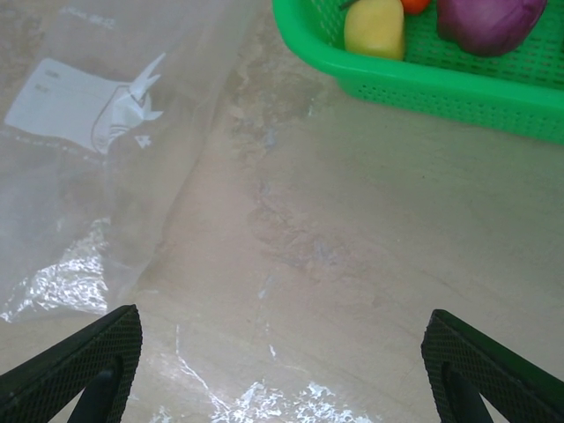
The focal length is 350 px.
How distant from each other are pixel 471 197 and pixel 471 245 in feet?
0.119

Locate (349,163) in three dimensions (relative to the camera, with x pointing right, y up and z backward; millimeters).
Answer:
(57, 38, -287)

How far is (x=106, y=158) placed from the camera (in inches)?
13.21

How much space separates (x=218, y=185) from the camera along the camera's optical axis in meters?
0.307

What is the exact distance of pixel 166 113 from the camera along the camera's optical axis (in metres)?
0.332

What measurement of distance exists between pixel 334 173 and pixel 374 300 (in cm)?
10.6

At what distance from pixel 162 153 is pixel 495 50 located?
0.282 meters

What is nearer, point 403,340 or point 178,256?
point 403,340

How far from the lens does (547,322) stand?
0.774ft

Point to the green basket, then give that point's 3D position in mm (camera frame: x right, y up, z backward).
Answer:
[423,84], at (79, 69, -190)

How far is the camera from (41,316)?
1.029 ft

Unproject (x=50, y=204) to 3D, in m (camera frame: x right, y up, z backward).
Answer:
(-0.225, 0.004, -0.337)

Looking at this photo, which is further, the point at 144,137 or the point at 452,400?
the point at 144,137

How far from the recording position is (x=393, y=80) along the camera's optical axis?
0.196m

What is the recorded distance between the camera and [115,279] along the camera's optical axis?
0.307m

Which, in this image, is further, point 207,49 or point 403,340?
point 207,49

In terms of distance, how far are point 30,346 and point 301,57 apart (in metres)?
0.337

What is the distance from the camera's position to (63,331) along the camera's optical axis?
0.307 m
